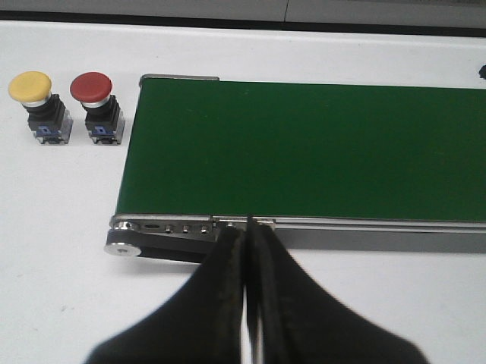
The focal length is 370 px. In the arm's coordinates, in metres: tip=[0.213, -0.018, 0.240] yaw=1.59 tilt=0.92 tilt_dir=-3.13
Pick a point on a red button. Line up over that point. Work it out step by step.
Red button: at (92, 86)
Spot straight below the gripper: (227, 355)
Offset right in the picture ≈ -0.139 m
Offset up in the picture ≈ 0.222 m
Picture right, in the arm's axes = (cos(yaw), sin(yaw)) = (cos(1.59), sin(1.59)) = (-0.019, 1.000)
Picture up, in the arm's axes = (-sin(yaw), cos(yaw)) = (-1.000, -0.019)
Move = offset right · picture right + offset up · picture up = -0.139 · (-0.019, 1.000) + 0.222 · (-1.000, -0.019) = (-0.219, -0.143) m
Target = tip + move = (0.213, -0.018) + (-0.219, -0.143) = (-0.006, -0.161) m
Distance to move = √((-0.219)² + (-0.143)²) = 0.262 m
Already lined up (within 0.02 m)? 0.262 ≥ 0.02, so no
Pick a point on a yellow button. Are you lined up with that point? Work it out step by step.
Yellow button: at (31, 86)
Spot straight below the gripper: (227, 355)
Offset right in the picture ≈ -0.194 m
Offset up in the picture ≈ 0.218 m
Picture right, in the arm's axes = (cos(yaw), sin(yaw)) = (cos(1.59), sin(1.59)) = (-0.019, 1.000)
Picture up, in the arm's axes = (-sin(yaw), cos(yaw)) = (-1.000, -0.019)
Move = offset right · picture right + offset up · picture up = -0.194 · (-0.019, 1.000) + 0.218 · (-1.000, -0.019) = (-0.214, -0.198) m
Target = tip + move = (0.213, -0.018) + (-0.214, -0.198) = (-0.001, -0.216) m
Distance to move = √((-0.214)² + (-0.198)²) = 0.292 m
Lined up (within 0.02 m)? 0.292 ≥ 0.02, so no
